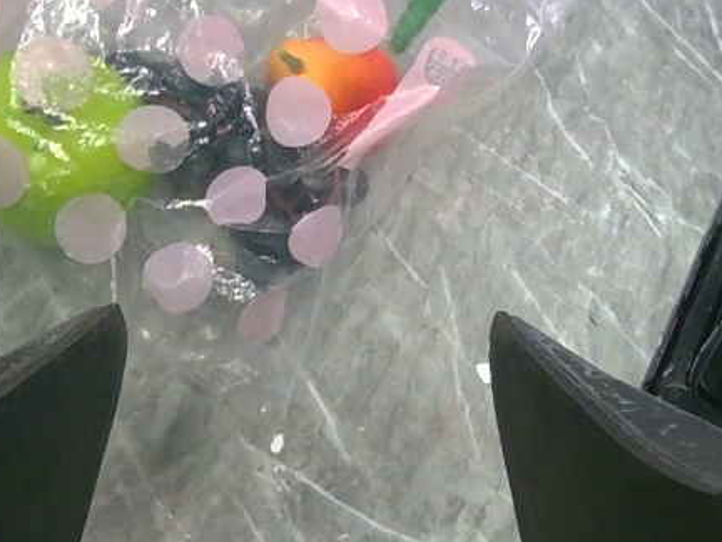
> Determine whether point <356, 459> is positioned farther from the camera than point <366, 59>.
yes
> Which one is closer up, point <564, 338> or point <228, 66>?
point <228, 66>
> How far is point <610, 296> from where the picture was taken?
about 389 millimeters
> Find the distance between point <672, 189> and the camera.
about 433 millimeters
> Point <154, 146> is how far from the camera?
about 255 millimeters
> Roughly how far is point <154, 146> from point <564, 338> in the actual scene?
about 225 millimeters
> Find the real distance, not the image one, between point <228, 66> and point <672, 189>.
about 294 millimeters
